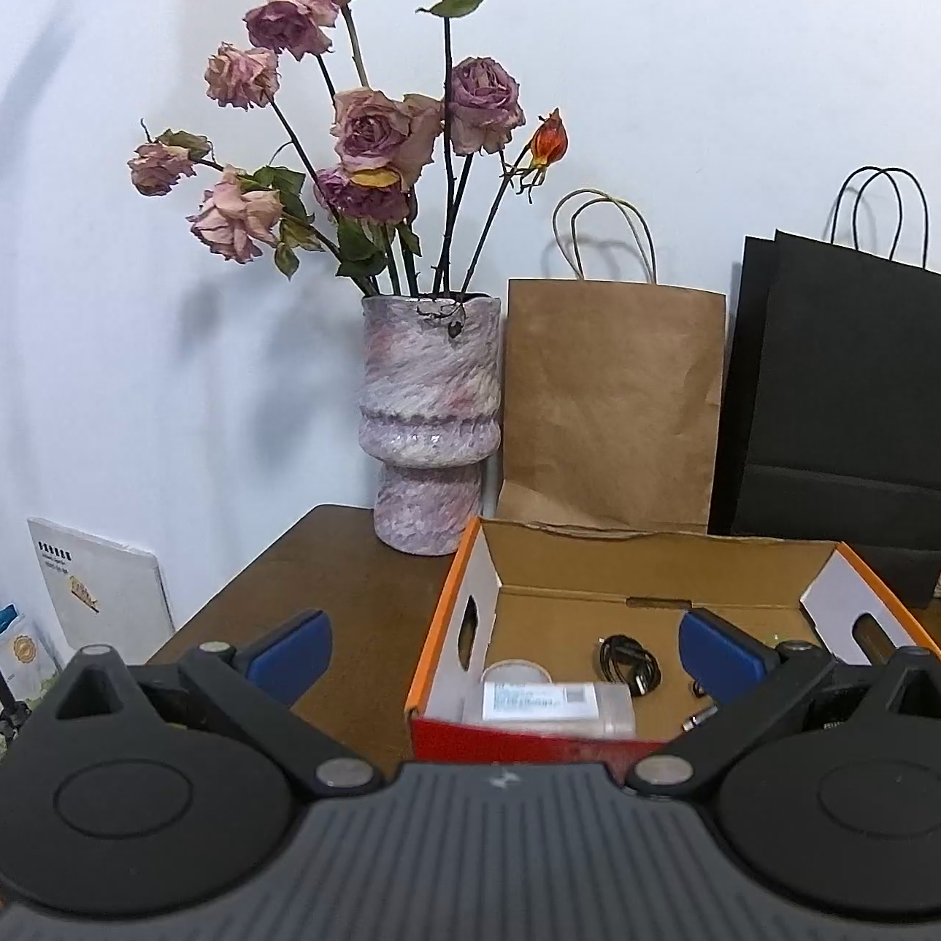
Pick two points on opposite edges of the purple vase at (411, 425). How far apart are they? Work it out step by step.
Actual span ≈ 12.6 cm
Opposite edges: (361, 425), (499, 426)
Span in pixels = √((499 − 361)² + (426 − 425)²) = 138 px
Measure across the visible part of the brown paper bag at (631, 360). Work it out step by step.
Actual span ≈ 20.4 cm
Opposite edges: (506, 353), (722, 366)
Span in pixels = √((722 − 506)² + (366 − 353)²) = 216 px
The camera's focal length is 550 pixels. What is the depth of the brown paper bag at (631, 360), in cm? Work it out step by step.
Distance = focal length × actual span ÷ span in pixels = 550 × 20.4 ÷ 216 = 51.9 cm
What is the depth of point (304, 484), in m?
0.649
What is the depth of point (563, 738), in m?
0.224
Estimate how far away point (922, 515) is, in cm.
41.3
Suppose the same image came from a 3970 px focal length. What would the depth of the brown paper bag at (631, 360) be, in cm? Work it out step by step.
Distance = focal length × actual span ÷ span in pixels = 3970 × 20.4 ÷ 216 = 374.9 cm
